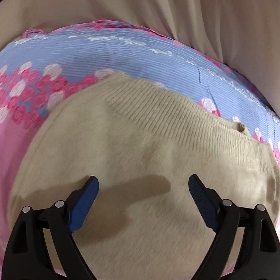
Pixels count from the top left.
- Do you think the cream knit garment @ <143, 150> or the small brown button @ <240, 127> is closer to the camera?
= cream knit garment
- delta depth the floral bedcover @ <121, 56> vs point <161, 113>, in inches?
= 1.4
- What's the distance to point <127, 131> from the camera position, in inches?
= 5.7
- Distance of point <118, 201> from the lens, in inches?
= 4.4
- Work out how far point <147, 218> is from the camera's viewpoint. Answer in inches.
= 4.3
